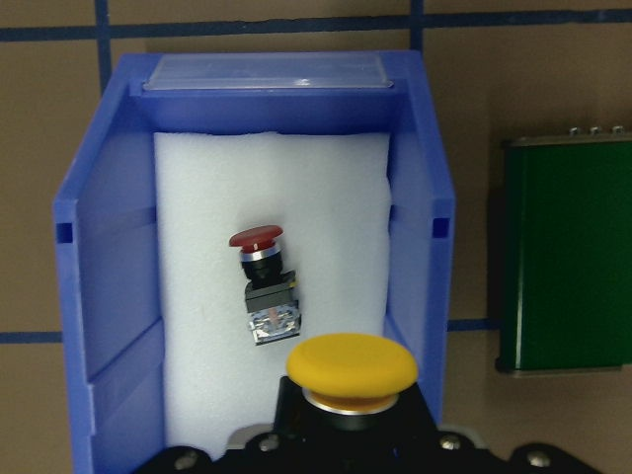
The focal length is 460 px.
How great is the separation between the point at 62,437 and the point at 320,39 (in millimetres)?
394

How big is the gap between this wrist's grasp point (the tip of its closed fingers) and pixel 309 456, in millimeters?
39

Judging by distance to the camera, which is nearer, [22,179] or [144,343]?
[144,343]

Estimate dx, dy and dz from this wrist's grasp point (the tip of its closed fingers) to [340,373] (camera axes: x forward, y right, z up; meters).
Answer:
(-0.025, -0.006, 0.018)

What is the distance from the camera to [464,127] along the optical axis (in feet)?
1.182

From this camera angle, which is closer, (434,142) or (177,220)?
(434,142)

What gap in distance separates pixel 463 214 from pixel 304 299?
14.5 cm

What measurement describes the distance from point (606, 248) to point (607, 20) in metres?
0.183

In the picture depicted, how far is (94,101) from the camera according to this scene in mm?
354

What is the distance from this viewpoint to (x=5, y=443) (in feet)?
1.287

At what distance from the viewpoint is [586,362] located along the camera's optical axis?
1.031 feet

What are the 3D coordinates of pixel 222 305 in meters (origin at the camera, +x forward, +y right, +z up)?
(0.347, -0.073, -0.051)

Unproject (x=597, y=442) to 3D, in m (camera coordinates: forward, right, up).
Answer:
(0.400, 0.245, -0.179)

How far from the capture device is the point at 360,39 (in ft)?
1.149

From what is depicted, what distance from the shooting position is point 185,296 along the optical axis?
345 mm

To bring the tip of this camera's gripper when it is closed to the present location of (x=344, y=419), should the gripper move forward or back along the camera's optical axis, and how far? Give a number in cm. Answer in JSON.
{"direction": "back", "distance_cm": 3.0}

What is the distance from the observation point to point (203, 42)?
1.146ft

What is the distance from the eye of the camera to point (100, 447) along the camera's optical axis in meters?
0.257

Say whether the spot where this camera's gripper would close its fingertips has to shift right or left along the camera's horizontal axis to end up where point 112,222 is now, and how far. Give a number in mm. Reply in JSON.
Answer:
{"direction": "left", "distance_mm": 134}

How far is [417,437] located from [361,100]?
228mm

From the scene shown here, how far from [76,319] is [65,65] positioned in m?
0.219

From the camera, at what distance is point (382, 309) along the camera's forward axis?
34.9cm

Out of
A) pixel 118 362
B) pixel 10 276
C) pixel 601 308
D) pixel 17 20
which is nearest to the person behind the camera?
pixel 118 362

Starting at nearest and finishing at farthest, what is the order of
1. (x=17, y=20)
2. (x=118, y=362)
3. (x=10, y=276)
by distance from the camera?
1. (x=118, y=362)
2. (x=17, y=20)
3. (x=10, y=276)

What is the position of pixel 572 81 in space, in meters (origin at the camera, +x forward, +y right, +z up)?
(0.357, 0.198, 0.123)

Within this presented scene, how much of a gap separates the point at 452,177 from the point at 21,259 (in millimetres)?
354

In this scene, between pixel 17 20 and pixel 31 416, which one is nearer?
pixel 17 20
